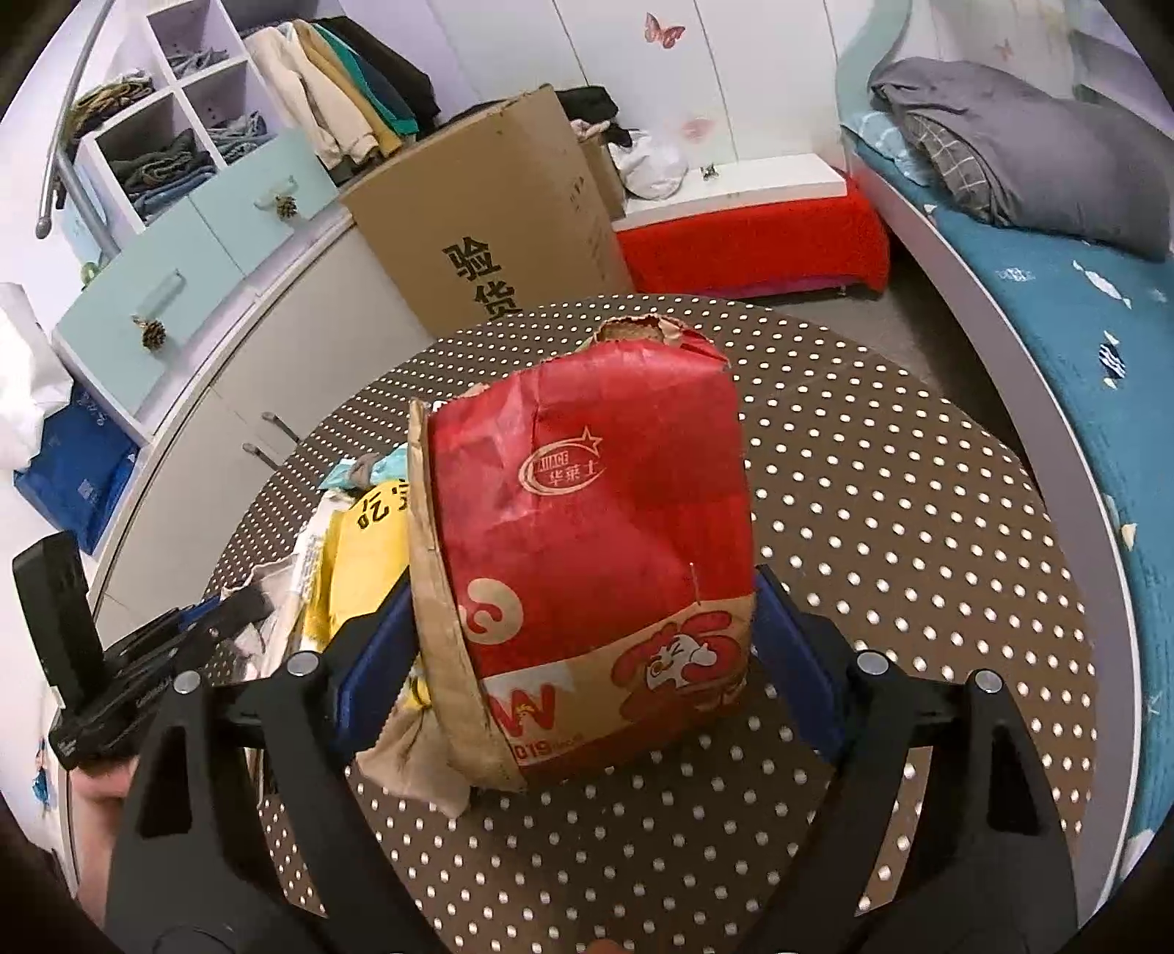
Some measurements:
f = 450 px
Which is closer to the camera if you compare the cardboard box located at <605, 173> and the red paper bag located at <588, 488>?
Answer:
The red paper bag.
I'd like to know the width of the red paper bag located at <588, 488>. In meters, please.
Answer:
0.06 meters.
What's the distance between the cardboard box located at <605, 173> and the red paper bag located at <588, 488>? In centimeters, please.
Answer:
124 centimeters.
